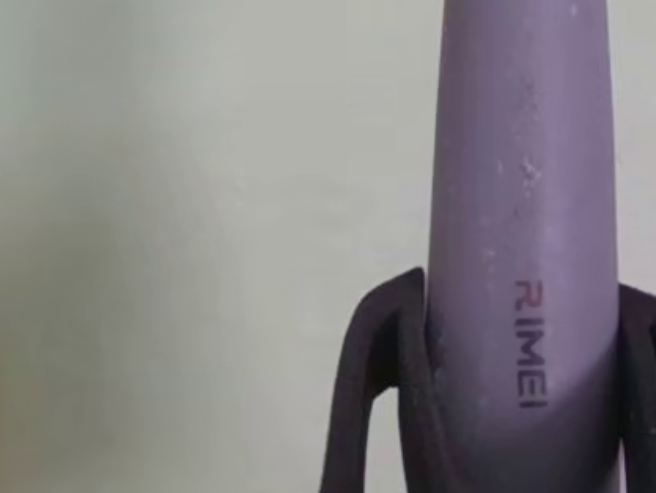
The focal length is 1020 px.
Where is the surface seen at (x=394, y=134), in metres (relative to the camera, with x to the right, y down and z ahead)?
(0.019, -0.030, 0.282)

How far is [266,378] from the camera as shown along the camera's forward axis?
270 mm

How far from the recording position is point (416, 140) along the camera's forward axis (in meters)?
0.282

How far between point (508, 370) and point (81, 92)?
201 millimetres

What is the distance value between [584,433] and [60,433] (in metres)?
0.188

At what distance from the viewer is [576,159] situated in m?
0.108

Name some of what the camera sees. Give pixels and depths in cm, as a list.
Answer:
- utensil (527, 167): 10.7 cm
- green tray (148, 88): 28.3 cm

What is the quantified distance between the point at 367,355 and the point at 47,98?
194 millimetres

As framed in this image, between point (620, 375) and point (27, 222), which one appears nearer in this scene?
point (620, 375)

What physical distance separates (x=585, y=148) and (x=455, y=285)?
2.0cm

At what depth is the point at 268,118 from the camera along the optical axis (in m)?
0.282

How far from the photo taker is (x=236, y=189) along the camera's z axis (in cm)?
27.9

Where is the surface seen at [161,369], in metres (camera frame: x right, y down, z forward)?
(-0.043, 0.033, 0.270)

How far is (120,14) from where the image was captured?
11.25 inches

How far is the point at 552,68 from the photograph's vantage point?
107 mm

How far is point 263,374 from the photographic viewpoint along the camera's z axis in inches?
10.65
